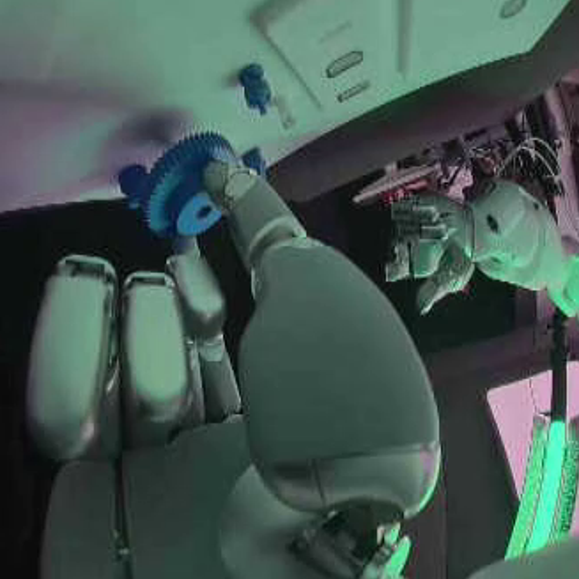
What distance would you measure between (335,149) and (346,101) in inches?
5.65

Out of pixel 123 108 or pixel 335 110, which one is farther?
pixel 335 110

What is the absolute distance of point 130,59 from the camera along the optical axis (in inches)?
2.39

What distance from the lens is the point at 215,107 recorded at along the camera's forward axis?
0.394 feet

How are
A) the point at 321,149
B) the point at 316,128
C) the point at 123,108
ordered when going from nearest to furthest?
the point at 123,108, the point at 316,128, the point at 321,149

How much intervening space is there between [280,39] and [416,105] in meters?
0.212

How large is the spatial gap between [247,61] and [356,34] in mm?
56

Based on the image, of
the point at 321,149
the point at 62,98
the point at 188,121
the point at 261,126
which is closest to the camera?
the point at 62,98

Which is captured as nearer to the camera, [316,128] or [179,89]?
[179,89]

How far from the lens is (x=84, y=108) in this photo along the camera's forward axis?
6.6cm

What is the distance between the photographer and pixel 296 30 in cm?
8.0

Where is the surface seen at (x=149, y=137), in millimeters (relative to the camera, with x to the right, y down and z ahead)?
(-81, -74, 114)

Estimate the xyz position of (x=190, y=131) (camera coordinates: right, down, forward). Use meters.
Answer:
(-0.062, -0.083, 0.132)

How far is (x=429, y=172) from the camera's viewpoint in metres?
1.295

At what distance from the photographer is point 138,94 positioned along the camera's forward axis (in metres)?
0.080

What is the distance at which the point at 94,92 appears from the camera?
2.49 inches

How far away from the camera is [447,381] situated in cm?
201.3

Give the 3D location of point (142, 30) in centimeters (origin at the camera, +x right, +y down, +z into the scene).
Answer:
(-4.7, -7.3, 5.3)

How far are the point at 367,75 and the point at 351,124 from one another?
102 mm

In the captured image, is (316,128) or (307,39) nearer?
(307,39)

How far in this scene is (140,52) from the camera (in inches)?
2.39

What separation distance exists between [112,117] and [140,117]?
0.63 inches

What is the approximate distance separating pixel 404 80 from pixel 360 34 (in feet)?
0.307
